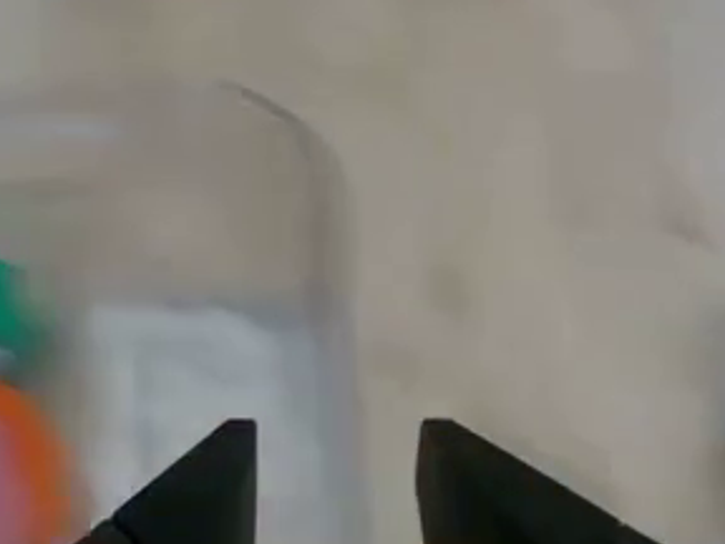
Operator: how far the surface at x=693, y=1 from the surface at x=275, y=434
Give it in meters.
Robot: 0.238 m
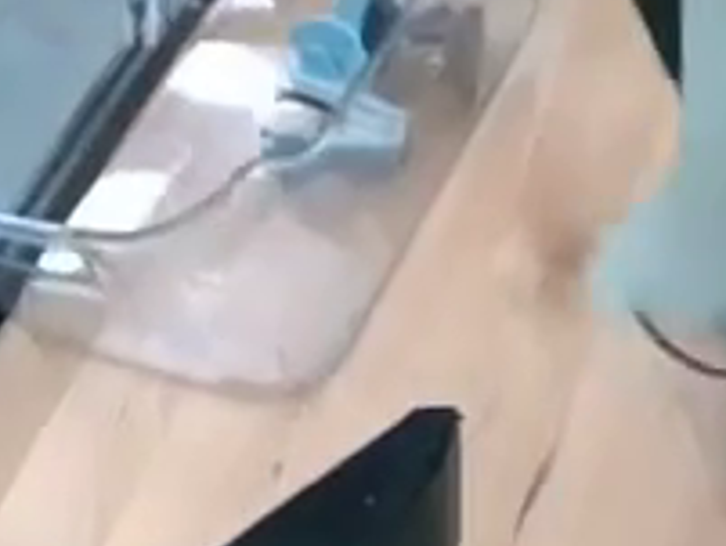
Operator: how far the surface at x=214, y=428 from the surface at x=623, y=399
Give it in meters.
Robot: 0.142 m
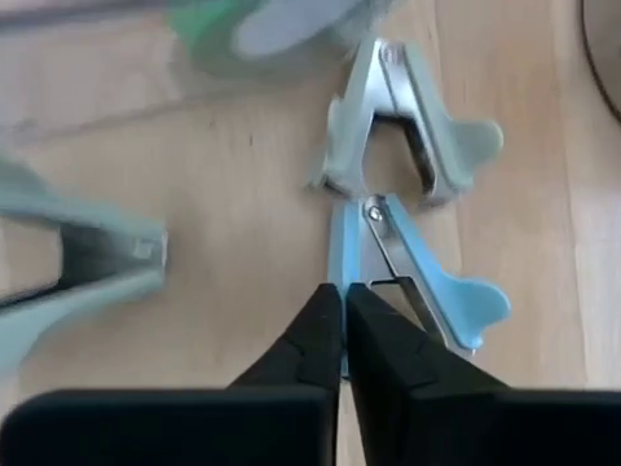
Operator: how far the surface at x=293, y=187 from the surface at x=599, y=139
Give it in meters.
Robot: 0.120 m
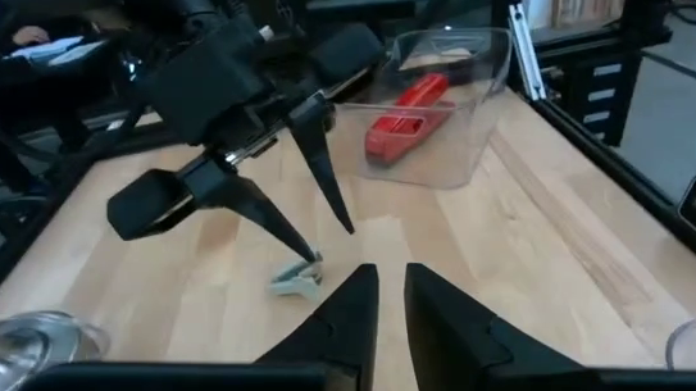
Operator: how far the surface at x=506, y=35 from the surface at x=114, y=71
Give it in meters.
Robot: 1.917 m
